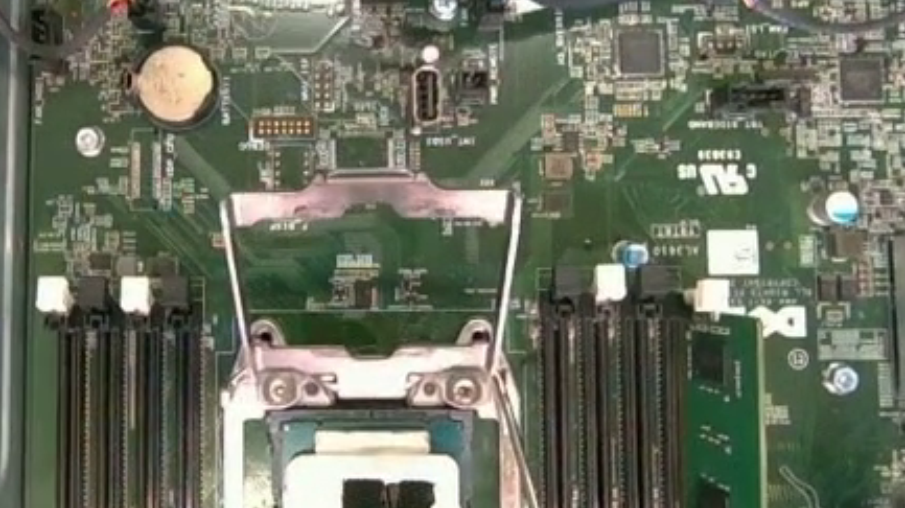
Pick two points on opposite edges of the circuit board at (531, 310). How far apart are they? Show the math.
True size ≈ 21.8 cm
Opposite edges: (31, 308), (892, 312)
Size in the image = sqrt((892 - 31)^2 + (312 - 308)^2) = 861 px
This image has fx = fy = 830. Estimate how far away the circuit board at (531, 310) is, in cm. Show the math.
Depth = focal length * true size / size in the image = 830 * 21.8 / 861 = 21.0 cm
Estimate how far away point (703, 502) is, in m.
0.20
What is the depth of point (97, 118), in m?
0.22
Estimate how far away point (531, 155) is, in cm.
21.8
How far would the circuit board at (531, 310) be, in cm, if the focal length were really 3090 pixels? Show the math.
Depth = focal length * true size / size in the image = 3090 * 21.8 / 861 = 78.2 cm
